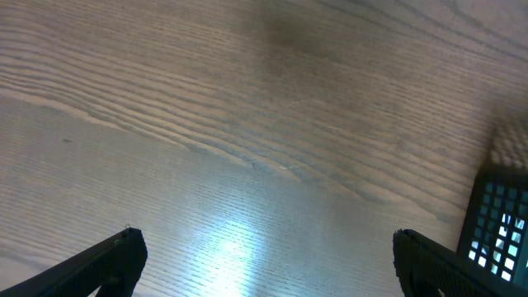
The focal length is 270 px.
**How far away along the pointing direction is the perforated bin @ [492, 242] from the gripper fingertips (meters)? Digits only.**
0.134

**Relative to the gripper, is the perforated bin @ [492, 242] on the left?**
no

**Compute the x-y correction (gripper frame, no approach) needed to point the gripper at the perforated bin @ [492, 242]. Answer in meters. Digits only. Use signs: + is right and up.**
0.235, -0.136

